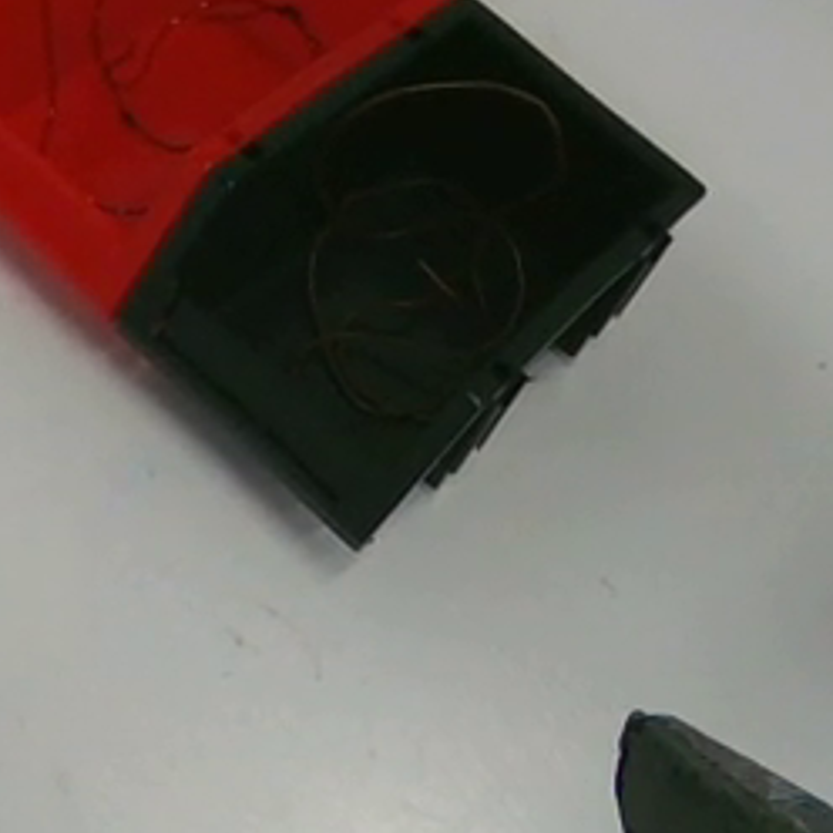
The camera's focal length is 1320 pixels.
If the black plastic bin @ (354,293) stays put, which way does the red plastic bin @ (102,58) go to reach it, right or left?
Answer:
right
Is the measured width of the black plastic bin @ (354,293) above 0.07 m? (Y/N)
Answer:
Y.
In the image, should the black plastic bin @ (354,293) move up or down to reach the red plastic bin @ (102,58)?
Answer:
up
